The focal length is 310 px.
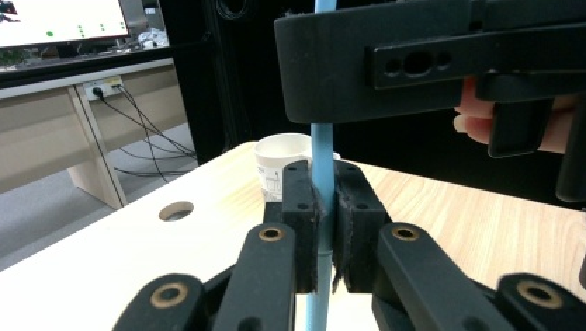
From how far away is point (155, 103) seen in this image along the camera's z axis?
1.60 m

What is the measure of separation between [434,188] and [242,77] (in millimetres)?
1113

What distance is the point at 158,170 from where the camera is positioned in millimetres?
1928

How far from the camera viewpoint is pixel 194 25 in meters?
1.29

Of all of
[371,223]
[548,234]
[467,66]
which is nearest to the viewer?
[467,66]

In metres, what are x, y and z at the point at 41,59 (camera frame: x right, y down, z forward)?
(-1.204, -0.508, 1.458)

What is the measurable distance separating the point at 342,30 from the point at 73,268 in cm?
42.0

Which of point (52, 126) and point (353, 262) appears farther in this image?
point (52, 126)

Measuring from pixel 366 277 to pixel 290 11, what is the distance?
1.12 meters

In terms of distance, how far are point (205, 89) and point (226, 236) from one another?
1.17m

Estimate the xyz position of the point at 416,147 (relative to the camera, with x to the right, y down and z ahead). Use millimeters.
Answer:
(390, -55, 957)

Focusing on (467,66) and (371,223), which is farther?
(371,223)

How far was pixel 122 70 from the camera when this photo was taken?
1431 millimetres

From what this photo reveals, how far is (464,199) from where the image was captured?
1.331ft

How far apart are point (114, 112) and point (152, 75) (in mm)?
267

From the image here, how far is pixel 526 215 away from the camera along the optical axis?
0.37m

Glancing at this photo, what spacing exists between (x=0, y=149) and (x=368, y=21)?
1.57m

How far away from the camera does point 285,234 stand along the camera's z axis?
0.08 m

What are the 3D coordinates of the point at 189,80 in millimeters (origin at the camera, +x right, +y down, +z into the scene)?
(-463, -379, 1360)

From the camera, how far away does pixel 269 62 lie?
123.2 cm

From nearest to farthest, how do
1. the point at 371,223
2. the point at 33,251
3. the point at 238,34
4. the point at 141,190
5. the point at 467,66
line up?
the point at 467,66
the point at 371,223
the point at 238,34
the point at 33,251
the point at 141,190

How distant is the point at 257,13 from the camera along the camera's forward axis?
3.764 ft
